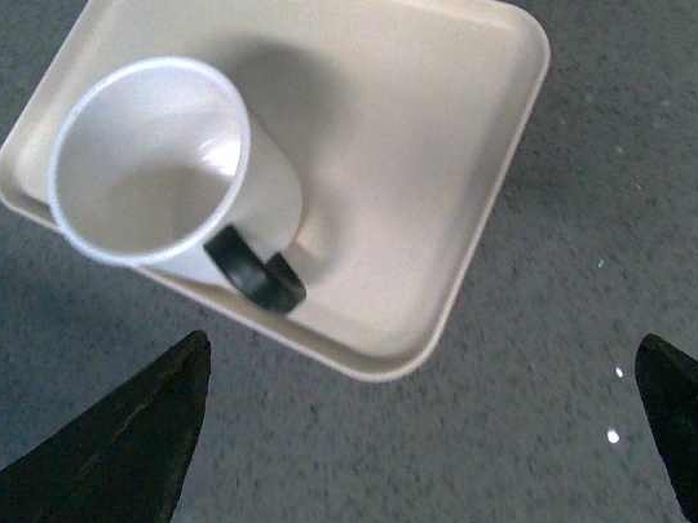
[INFO] the mug near (169, 182) depth estimate: 26.1 centimetres.
[INFO] L/R of the mug near (169, 182) w.r.t. gripper: Left.
